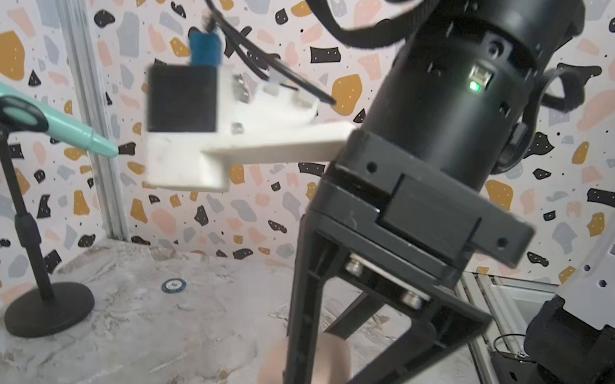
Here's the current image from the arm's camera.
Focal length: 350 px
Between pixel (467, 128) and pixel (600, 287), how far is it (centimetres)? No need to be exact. 30 centimetres
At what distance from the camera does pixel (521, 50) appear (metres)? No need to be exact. Its depth is about 0.14 metres.
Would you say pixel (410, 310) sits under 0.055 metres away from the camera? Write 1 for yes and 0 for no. 0
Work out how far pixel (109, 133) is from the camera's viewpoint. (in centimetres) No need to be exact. 73 centimetres or so.
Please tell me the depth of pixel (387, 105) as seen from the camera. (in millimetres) Maybe 146 millimetres.
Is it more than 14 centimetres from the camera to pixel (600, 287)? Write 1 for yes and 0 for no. 1
